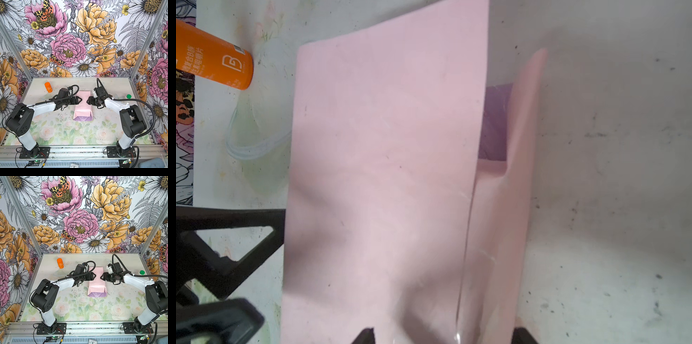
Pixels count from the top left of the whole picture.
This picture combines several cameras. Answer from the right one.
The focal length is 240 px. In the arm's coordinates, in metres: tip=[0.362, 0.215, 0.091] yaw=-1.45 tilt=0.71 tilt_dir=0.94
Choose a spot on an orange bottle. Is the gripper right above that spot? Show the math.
Orange bottle: pixel (187, 52)
Where the gripper would land: (441, 342)
Gap right in the image ≈ -0.363 m
Gap up in the image ≈ 0.226 m
Image right, in the arm's axes = (cos(yaw), sin(yaw)) = (cos(-1.45), sin(-1.45)) = (0.121, -0.993)
Image up, in the arm's axes = (-sin(yaw), cos(yaw)) = (0.993, 0.121)
Move = gap right · image right + gap up · image up = -0.363 · (0.121, -0.993) + 0.226 · (0.993, 0.121) = (0.180, 0.388) m
Target = tip + move = (0.362, 0.215) + (0.180, 0.388) = (0.542, 0.603) m
Distance to move = √(0.180² + 0.388²) = 0.428 m
Lined up (within 0.02 m)? 0.428 ≥ 0.02, so no
